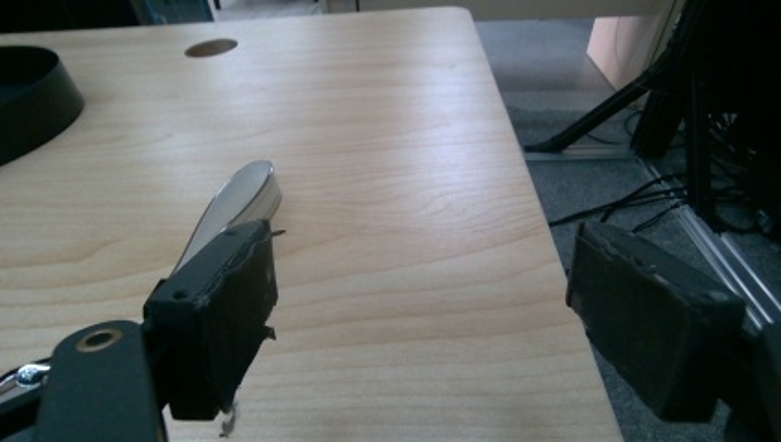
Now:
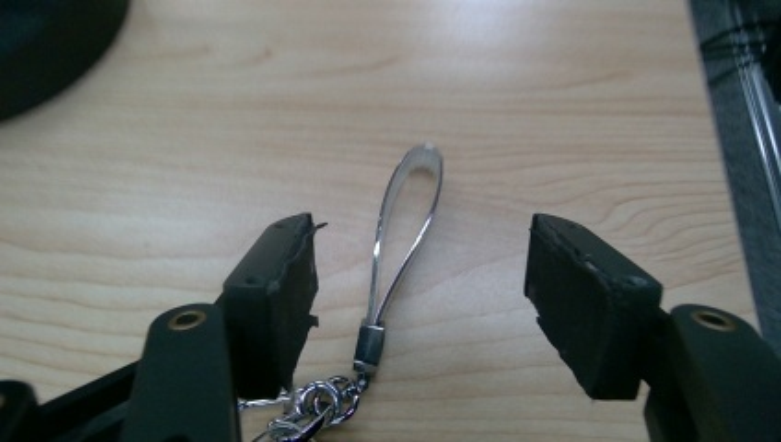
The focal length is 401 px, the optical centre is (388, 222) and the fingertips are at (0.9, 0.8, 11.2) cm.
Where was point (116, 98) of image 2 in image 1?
[34, 168]
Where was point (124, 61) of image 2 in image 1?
[52, 148]
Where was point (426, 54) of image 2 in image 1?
[291, 126]
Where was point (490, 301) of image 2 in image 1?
[328, 270]
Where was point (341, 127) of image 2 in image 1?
[210, 171]
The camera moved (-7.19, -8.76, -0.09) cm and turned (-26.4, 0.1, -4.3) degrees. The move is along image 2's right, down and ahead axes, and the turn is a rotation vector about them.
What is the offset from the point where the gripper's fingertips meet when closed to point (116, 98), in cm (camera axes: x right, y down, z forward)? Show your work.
In image 1: (34, 168)
Lens distortion: small
Without the rotation = (34, 168) rotated by (26.4, -0.1, 4.3) degrees = (-31, -85)
Shift in y = -85 - 98 = -183 px
Pixels from centre = -85 - 222 = -307 px
Depth = (focal length * move down - pixels from centre * move ahead) / shift = (401 * (-8.76) - (-307) * (-0.09)) / (-183) = (-3512.76 - 27.63) / (-183) = -3540.39 / (-183) = 19.3 cm
Right of the camera = (x - centre x) * depth / focal length = (116 - 388) * 19.3 / 401 = -13.1 cm
Down from the camera = (y - centre y) * depth / focal length = (98 - 222) * 19.3 / 401 = -6.0 cm
Offset = (right, down, depth) - fingertips = (-13.1, -6.0, 19.3) - (0.9, 0.8, 11.2) = (-14.0, -6.8, 8.1) cm
Is that point where the fingertips would close? no
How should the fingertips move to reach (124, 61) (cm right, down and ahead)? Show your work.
In image 1: (52, 148)
Lens distortion: small
Without the rotation = (52, 148) rotated by (26.4, -0.1, 4.3) degrees = (-17, -114)
Shift in y = -114 - 61 = -175 px
Pixels from centre = -114 - 222 = -336 px
Depth = (focal length * move down - pixels from centre * move ahead) / shift = (401 * (-8.76) - (-336) * (-0.09)) / (-175) = (-3512.76 - 30.24) / (-175) = -3543 / (-175) = 20.2 cm
Right of the camera: about -13.5 cm
Down from the camera: about -8.2 cm
Offset = (right, down, depth) - fingertips = (-13.5, -8.2, 20.2) - (0.9, 0.8, 11.2) = (-14.4, -9.0, 9.0) cm
Is that point where the fingertips would close? no
